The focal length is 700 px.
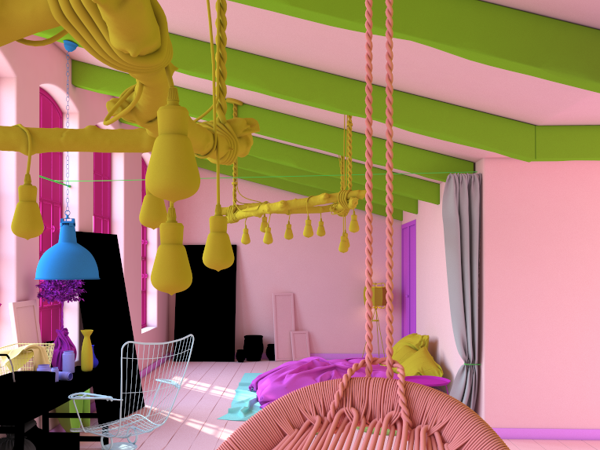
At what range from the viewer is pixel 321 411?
1.24m

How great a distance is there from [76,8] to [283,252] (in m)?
12.3

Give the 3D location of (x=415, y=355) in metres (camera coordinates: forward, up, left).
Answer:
(9.31, -1.74, -1.55)

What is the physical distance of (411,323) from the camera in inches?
480

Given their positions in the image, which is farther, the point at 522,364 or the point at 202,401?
the point at 202,401

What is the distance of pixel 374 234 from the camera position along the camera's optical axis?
13408 millimetres

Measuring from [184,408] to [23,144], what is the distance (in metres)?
6.88

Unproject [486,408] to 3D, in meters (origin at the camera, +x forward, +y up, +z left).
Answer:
(7.27, -1.92, -1.95)

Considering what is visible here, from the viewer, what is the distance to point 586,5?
3504 mm

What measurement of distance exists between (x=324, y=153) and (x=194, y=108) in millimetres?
2473

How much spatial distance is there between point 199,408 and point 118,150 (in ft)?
22.2

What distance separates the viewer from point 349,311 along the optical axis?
1333 cm

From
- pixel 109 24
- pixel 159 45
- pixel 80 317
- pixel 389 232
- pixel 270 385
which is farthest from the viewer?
pixel 270 385

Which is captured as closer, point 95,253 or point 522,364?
point 522,364

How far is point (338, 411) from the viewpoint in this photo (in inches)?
48.4

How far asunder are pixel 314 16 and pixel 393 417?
2.96m

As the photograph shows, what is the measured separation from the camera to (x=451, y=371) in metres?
8.89

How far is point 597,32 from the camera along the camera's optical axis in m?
3.72

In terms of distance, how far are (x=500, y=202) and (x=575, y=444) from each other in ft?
8.41

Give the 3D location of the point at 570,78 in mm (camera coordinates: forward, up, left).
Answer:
(3750, 760, -1411)

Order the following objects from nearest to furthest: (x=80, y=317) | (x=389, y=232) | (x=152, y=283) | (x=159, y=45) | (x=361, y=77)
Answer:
1. (x=159, y=45)
2. (x=389, y=232)
3. (x=152, y=283)
4. (x=361, y=77)
5. (x=80, y=317)

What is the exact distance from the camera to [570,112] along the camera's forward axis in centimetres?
527

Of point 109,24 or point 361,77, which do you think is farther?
point 361,77
